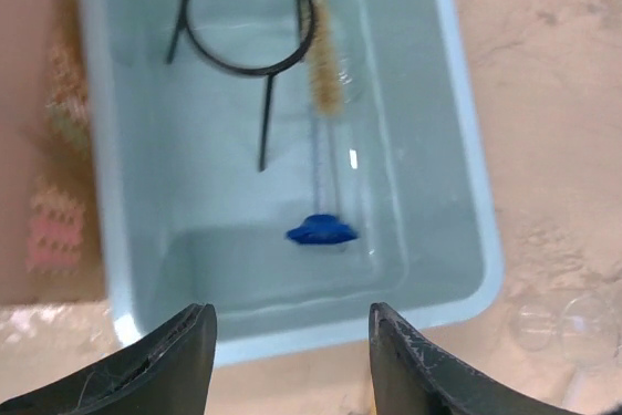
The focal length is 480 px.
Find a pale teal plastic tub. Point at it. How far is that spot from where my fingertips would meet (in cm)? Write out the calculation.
Where the fingertips would meet: pixel (290, 314), depth ≈ 14.8 cm
Pale teal plastic tub: pixel (199, 215), depth ≈ 38.4 cm
Ahead = object depth - fingertip depth = 38.4 - 14.8 = 23.6 cm
Right of the fingertips ≈ -8.6 cm
Down from the fingertips ≈ -4.0 cm
Straight-line distance = √(ahead² + right² + down²) = √(23.6² + (-8.6)² + (-4.0)²) = 25.4 cm
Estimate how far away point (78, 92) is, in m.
0.29
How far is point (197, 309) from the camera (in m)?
0.13
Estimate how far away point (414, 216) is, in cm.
35.5
